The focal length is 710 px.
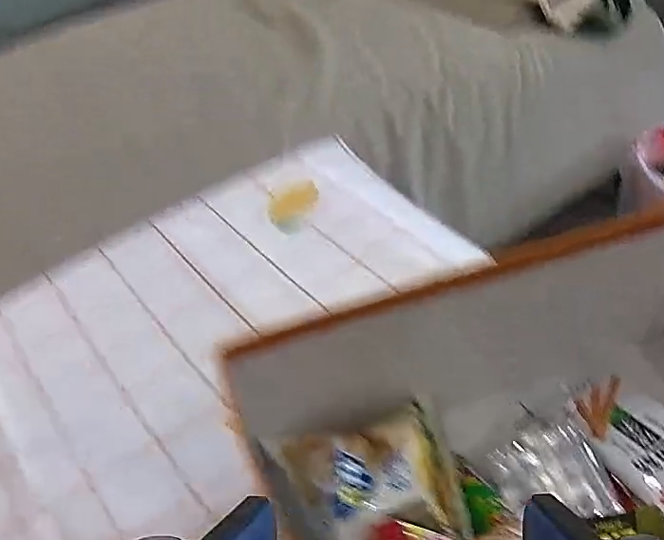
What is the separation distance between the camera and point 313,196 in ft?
1.976

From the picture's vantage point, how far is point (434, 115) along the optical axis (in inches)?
30.88

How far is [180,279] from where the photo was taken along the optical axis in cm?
53.4

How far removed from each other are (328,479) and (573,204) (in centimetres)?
76.6

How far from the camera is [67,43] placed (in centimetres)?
89.7

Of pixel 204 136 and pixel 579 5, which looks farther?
pixel 579 5

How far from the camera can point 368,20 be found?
0.865 meters

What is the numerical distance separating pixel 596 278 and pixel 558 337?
0.044 metres

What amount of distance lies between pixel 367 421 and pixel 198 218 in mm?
281

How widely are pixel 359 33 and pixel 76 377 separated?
0.556m

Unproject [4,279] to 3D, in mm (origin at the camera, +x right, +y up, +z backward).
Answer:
(-286, -3, -570)

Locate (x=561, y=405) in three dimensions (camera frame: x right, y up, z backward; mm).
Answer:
(139, -81, -406)

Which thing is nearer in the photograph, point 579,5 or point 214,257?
point 214,257

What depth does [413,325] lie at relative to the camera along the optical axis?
1.134 ft

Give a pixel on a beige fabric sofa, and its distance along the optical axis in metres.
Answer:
[204,86], 0.753 metres

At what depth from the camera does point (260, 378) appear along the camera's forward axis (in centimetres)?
33.0

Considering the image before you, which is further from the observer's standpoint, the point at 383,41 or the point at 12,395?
the point at 383,41

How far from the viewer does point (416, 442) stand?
0.334 meters
